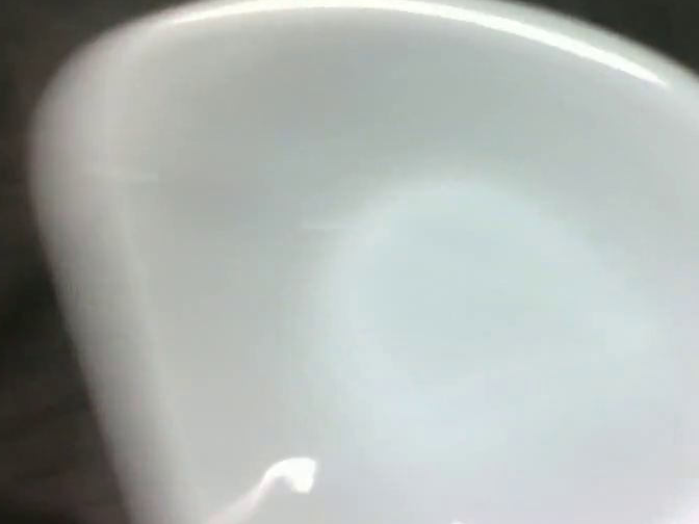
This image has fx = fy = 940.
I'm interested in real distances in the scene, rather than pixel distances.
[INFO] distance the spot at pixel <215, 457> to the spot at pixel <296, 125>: 63 mm
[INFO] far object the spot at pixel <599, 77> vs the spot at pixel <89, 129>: the spot at pixel <89, 129>
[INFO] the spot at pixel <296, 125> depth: 154 mm
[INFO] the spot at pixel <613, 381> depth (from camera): 154 mm
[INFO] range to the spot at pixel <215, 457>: 175 mm
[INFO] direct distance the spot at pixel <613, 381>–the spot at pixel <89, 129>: 95 mm
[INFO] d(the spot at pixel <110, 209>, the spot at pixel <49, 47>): 28 mm
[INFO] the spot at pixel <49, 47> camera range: 155 mm
